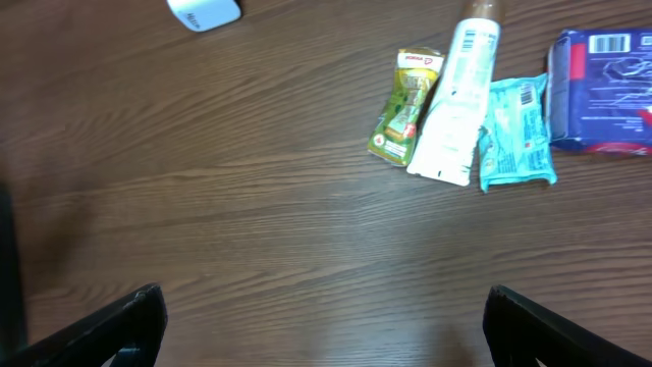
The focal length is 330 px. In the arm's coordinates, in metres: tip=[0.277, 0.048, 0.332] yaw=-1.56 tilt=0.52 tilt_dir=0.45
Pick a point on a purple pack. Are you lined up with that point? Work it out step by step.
Purple pack: at (598, 93)
Going straight down, the gripper lands at: (387, 218)
Offset right in the picture ~ 0.208 m
Offset up in the picture ~ 0.133 m
Picture right, in the arm's axes = (cos(yaw), sin(yaw)) = (cos(-1.56), sin(-1.56)) = (0.011, -1.000)
Picture up, in the arm's axes = (-sin(yaw), cos(yaw)) = (1.000, 0.011)
Move = offset right * picture right + offset up * picture up = 0.208 * (0.011, -1.000) + 0.133 * (1.000, 0.011) = (0.135, -0.207) m
Goal = tip + move = (0.277, 0.048) + (0.135, -0.207) = (0.412, -0.159) m
Distance to move = sqrt(0.135**2 + (-0.207)**2) = 0.247 m
Lined up (within 0.02 m)? 0.247 >= 0.02, so no
